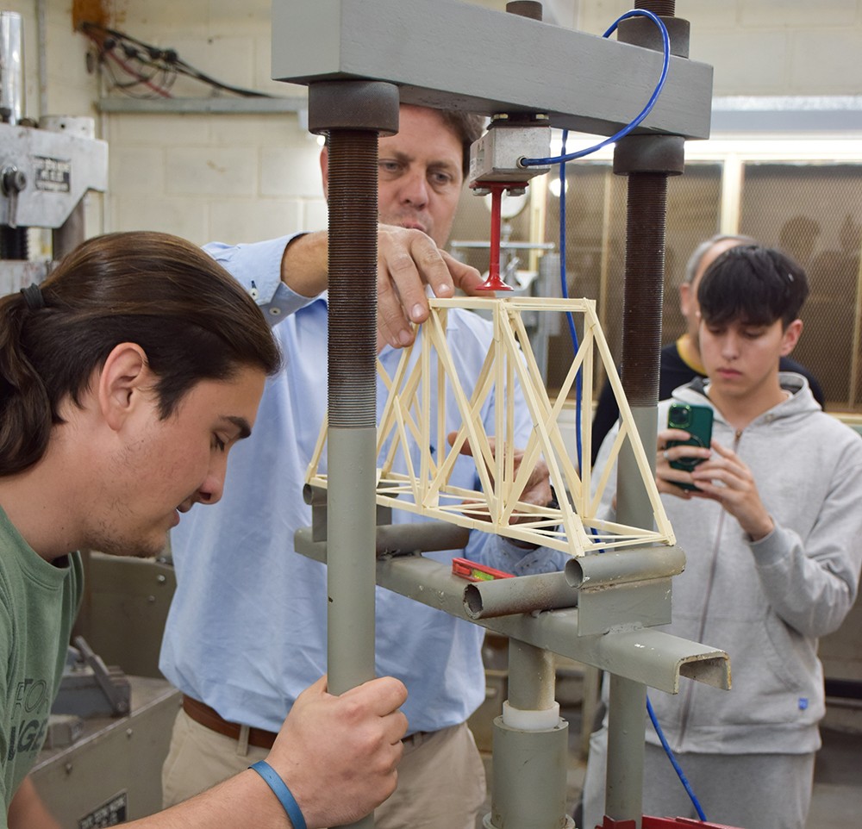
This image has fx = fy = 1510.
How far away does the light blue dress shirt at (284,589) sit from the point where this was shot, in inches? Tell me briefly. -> From the lens, the light blue dress shirt at (284,589) is about 100.3 inches away.
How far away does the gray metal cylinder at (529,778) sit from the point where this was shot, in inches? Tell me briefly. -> From the lens, the gray metal cylinder at (529,778) is about 74.1 inches away.
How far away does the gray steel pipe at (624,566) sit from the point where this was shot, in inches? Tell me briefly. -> From the lens, the gray steel pipe at (624,566) is about 70.3 inches away.
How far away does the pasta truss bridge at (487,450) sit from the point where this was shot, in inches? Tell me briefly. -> From the lens, the pasta truss bridge at (487,450) is about 79.6 inches away.
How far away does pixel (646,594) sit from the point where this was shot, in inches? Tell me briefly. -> From the lens, pixel (646,594) is about 71.5 inches away.
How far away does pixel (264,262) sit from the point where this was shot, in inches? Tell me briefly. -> From the lens, pixel (264,262) is about 93.3 inches away.
